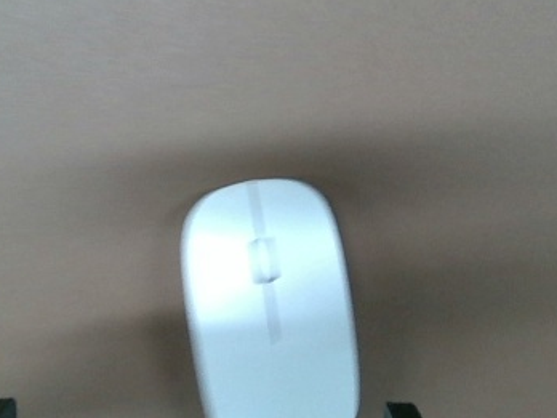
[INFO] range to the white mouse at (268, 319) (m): 0.214
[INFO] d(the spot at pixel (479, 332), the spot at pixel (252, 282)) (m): 0.104
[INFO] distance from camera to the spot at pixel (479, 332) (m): 0.257
